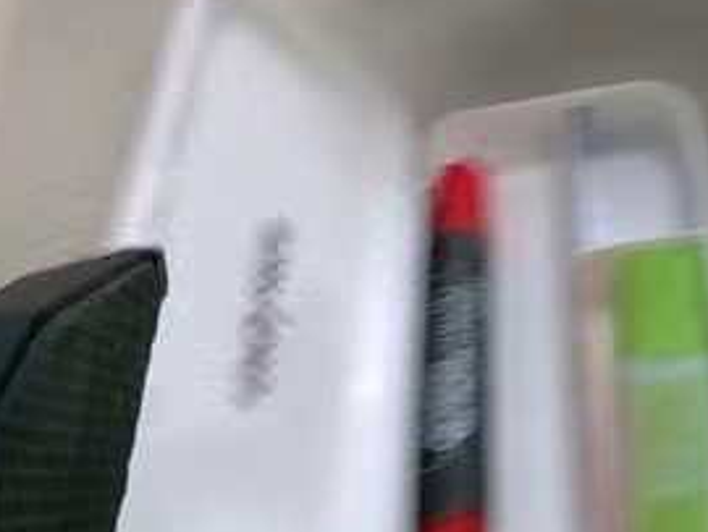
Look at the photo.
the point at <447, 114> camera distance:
33.6 cm
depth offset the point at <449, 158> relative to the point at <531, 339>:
4.5 cm
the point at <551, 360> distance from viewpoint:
26.7 cm
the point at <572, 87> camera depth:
32.6 cm
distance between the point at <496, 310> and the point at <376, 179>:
6.6 cm
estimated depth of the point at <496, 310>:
28.2 cm
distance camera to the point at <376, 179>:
32.4 cm
